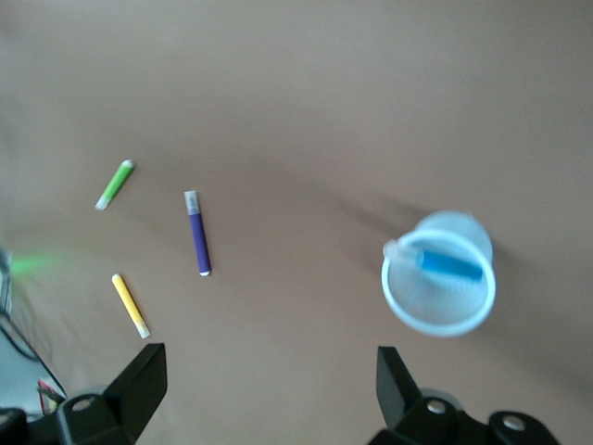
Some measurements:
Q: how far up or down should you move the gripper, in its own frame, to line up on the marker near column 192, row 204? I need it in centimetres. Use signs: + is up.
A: 4.5
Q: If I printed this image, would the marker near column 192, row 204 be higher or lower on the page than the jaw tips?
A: higher
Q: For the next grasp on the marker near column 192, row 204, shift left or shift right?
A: left
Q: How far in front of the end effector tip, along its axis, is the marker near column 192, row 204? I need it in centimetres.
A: 38.3
